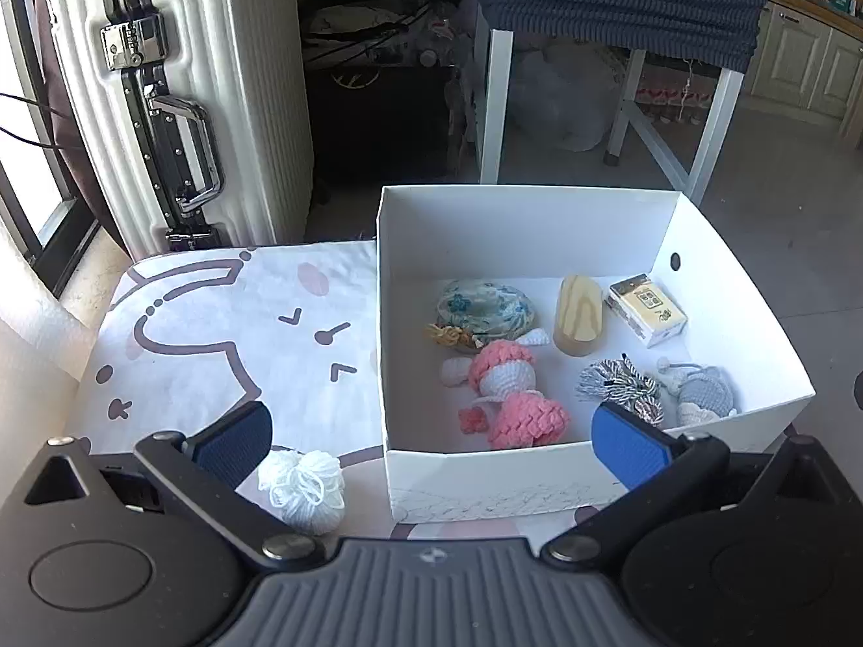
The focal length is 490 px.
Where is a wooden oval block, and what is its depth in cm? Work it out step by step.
Location: (578, 316)
Endpoints: (555, 313), (604, 318)
Apparent size = √((604 - 555)² + (318 - 313)²) = 49 px
Real size ≈ 4.6 cm
Depth = focal length · real size / apparent size = 490 · 4.6 / 49 = 46.0 cm
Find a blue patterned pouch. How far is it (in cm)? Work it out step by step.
Location: (485, 303)
Endpoints: (439, 298), (533, 326)
Apparent size = √((533 - 439)² + (326 - 298)²) = 98 px
Real size ≈ 8.8 cm
Depth = focal length · real size / apparent size = 490 · 8.8 / 98 = 44.0 cm
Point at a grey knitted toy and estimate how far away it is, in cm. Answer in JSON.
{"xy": [703, 394], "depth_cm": 34.3}
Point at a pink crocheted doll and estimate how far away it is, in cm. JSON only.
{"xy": [515, 391], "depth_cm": 35.1}
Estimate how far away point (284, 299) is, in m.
0.436
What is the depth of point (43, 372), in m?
0.321
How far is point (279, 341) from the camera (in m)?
0.404
